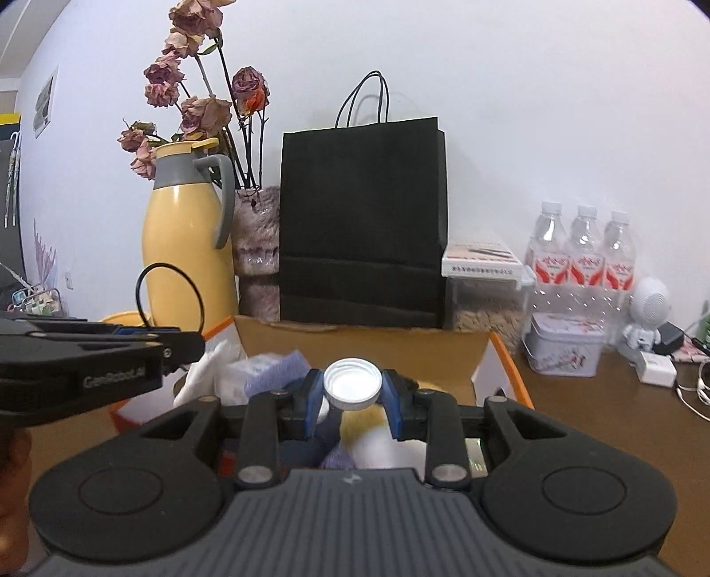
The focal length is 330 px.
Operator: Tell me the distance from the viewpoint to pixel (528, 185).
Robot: ~45.4 centimeters
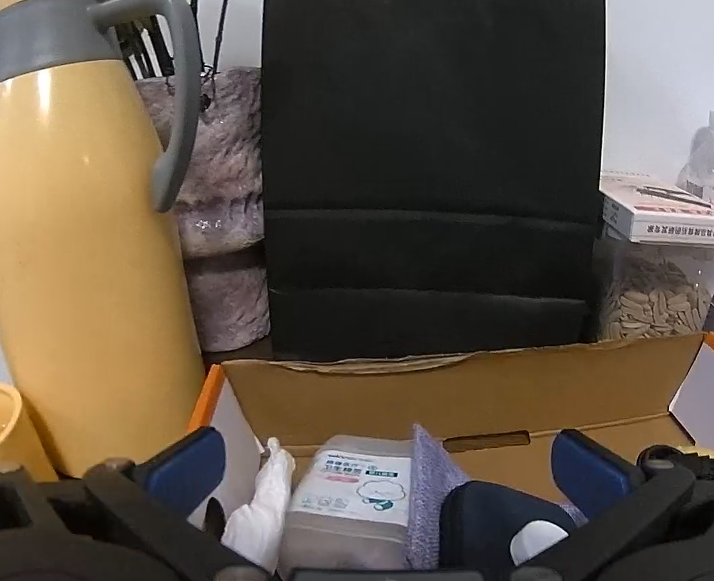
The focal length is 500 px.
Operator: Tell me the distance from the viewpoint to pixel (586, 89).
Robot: ~30.5 centimeters
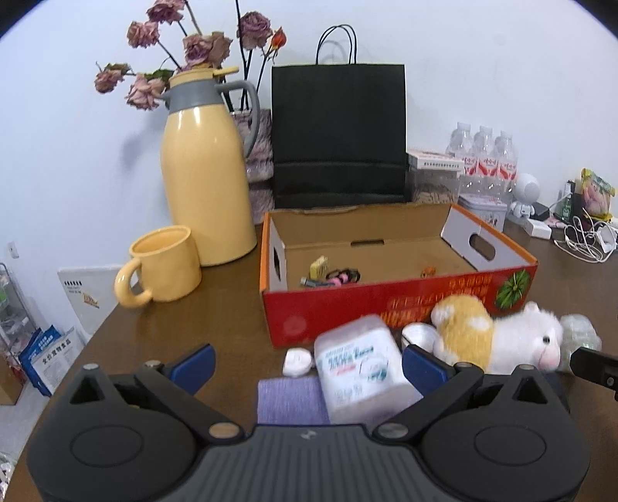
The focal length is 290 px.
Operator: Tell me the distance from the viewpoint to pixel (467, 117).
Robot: ~52.4 centimeters
